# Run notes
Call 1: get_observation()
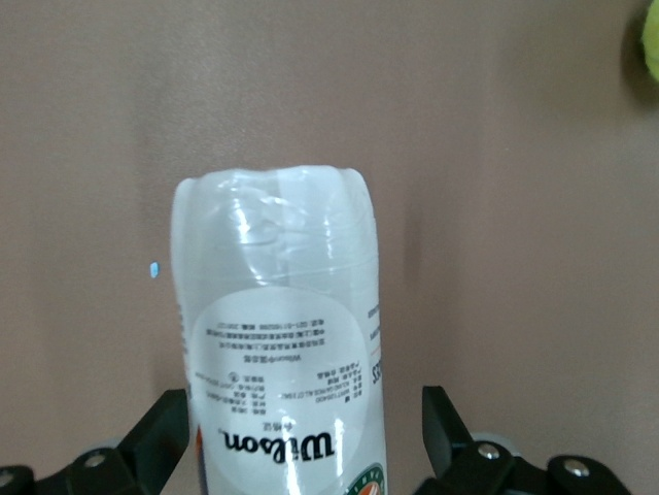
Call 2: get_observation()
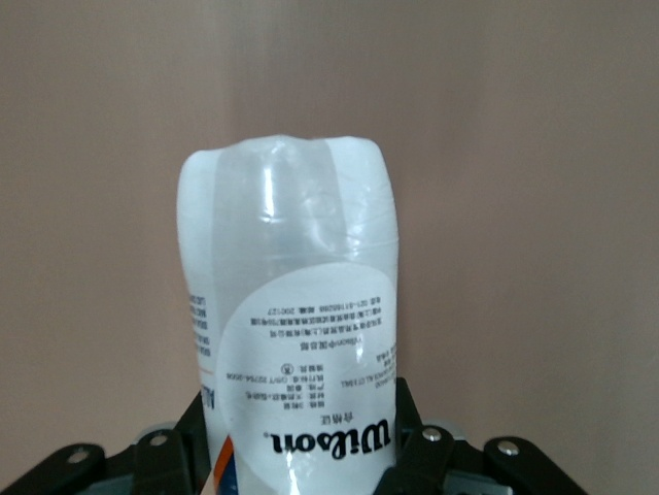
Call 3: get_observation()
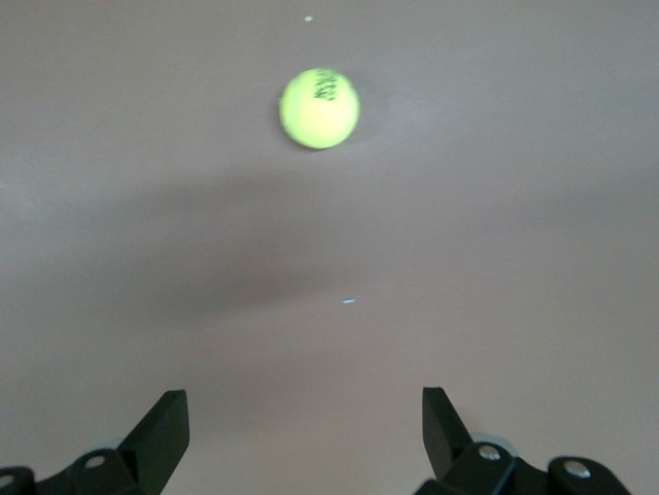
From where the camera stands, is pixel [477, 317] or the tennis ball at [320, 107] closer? tennis ball at [320, 107]
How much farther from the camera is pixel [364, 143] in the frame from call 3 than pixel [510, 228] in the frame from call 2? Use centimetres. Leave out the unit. 12.9
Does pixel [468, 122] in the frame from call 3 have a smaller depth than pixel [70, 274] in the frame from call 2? No.
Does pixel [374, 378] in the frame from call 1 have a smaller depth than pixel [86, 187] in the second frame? Yes.
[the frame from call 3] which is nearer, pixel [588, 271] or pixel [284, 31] pixel [284, 31]
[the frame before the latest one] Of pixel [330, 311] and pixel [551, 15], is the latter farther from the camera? Yes.
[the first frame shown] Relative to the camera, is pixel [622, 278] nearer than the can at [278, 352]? No.
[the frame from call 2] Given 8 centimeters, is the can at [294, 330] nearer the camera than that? No.
